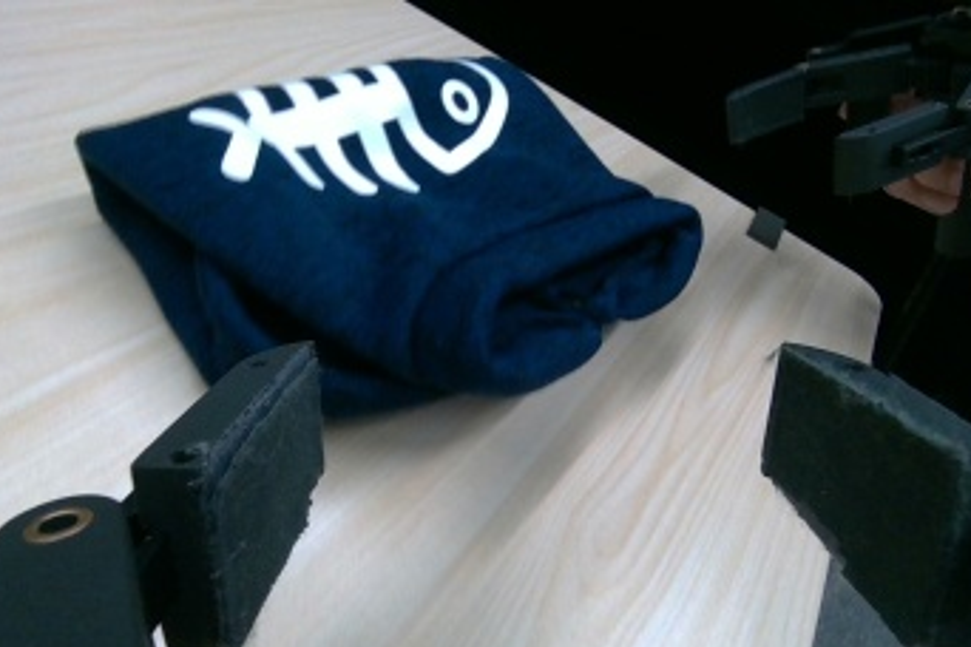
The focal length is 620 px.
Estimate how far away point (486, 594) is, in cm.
17.2
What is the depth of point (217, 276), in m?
0.178
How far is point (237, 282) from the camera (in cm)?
17.9
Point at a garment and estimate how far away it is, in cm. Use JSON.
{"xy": [398, 225], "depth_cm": 20.4}
